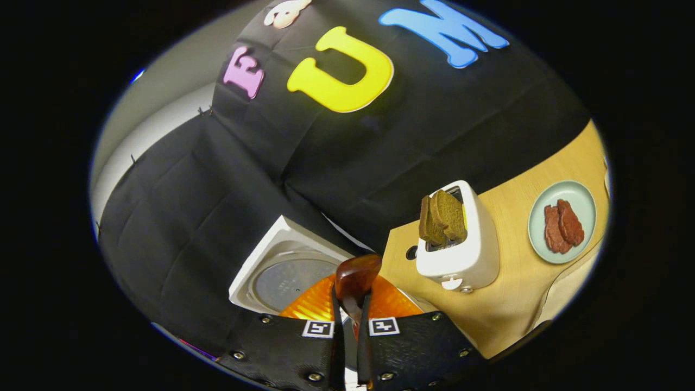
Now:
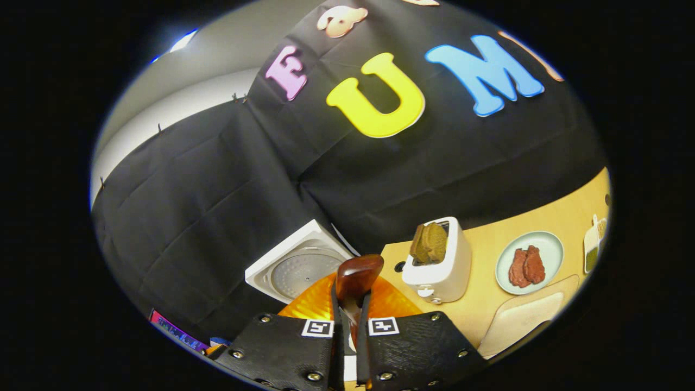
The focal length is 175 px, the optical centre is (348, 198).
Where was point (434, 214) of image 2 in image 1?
[436, 184]
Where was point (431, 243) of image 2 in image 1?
[445, 217]
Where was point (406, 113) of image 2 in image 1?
[376, 78]
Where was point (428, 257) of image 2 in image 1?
[445, 237]
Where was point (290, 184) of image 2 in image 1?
[274, 186]
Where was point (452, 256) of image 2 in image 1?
[476, 228]
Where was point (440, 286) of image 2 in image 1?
[470, 271]
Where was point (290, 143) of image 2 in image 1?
[262, 142]
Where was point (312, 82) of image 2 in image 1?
[269, 74]
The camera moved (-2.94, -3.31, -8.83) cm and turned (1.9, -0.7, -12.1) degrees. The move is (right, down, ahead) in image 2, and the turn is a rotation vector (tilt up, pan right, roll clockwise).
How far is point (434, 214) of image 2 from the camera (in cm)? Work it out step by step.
Same point in image 1: (436, 184)
Lens distortion: too large to triangulate
Estimated depth ≈ 62.3 cm
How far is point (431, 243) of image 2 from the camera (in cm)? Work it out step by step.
Same point in image 1: (445, 217)
Lens distortion: too large to triangulate
Estimated depth ≈ 34.4 cm
